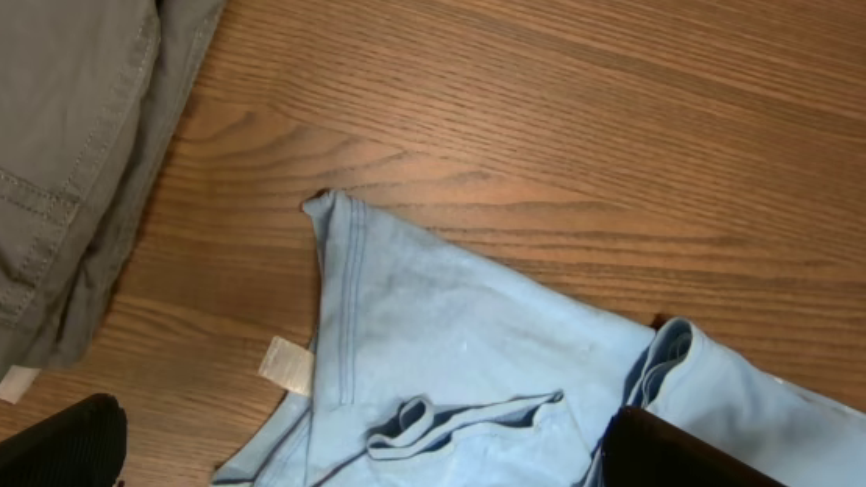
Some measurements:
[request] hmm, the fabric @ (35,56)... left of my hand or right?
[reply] Left, that's it.
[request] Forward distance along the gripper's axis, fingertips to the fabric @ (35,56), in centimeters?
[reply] 13.8 cm ahead.
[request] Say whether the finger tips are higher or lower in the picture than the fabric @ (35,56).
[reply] The finger tips are lower in the picture.
